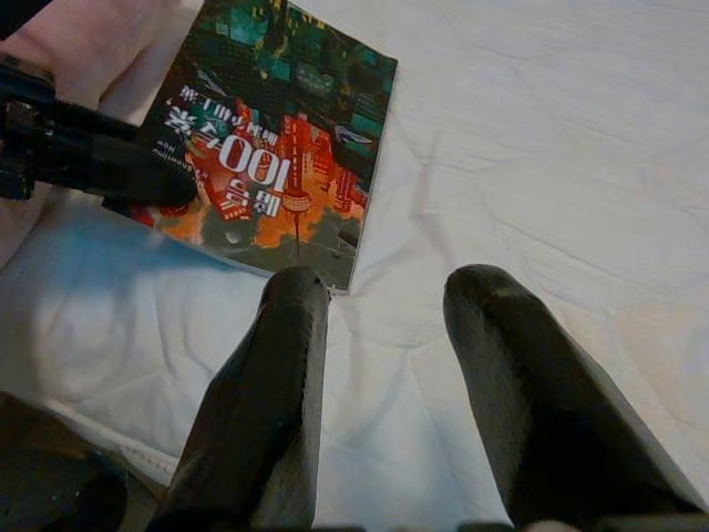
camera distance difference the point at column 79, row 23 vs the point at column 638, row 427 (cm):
22.0
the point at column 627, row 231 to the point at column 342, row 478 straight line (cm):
21.5
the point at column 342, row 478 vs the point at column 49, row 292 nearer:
point at column 342, row 478
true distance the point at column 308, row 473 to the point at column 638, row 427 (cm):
4.8
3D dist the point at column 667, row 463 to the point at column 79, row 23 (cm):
35.7
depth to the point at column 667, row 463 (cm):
6.0
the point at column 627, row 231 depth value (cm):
26.7
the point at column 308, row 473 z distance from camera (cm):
6.8
